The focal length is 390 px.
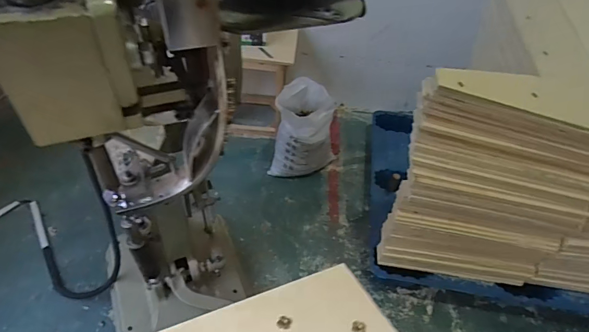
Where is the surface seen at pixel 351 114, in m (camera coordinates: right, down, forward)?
(0.325, -0.295, 2.223)

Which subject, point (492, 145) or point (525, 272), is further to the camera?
point (525, 272)

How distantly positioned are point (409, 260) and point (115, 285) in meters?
1.062

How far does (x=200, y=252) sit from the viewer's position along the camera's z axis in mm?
1418

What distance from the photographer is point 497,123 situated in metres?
0.991

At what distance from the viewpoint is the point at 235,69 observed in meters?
0.867

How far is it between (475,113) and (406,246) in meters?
0.556

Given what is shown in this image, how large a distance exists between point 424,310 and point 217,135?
1338 mm

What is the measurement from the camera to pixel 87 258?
154.6 cm

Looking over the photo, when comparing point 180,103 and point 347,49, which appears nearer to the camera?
point 180,103

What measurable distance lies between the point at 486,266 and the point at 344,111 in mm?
1158

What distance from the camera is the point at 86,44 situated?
310 mm

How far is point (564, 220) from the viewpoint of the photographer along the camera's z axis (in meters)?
1.196

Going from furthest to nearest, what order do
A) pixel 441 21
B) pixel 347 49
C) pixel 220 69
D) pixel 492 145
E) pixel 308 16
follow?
pixel 347 49
pixel 441 21
pixel 492 145
pixel 308 16
pixel 220 69

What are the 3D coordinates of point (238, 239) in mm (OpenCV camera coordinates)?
(-241, 315, 1664)

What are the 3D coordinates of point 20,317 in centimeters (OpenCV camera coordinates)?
(-99.5, 54.9, 140.5)

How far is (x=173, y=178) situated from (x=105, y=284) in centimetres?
114.5

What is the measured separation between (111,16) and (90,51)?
0.035m

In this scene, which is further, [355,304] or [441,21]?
[441,21]

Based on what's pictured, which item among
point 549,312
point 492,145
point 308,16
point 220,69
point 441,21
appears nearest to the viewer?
point 220,69

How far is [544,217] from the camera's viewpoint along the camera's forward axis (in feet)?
3.939

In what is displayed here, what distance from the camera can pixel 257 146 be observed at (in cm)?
202.4

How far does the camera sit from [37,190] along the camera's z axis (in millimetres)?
1757
